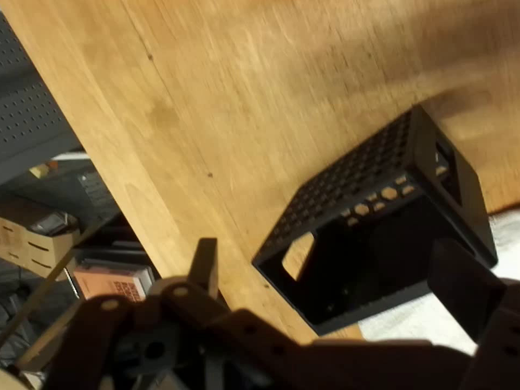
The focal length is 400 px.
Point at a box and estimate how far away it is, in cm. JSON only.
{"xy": [33, 249], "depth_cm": 199.6}
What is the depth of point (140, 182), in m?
0.484
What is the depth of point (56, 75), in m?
0.458
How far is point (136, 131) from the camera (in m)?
0.451
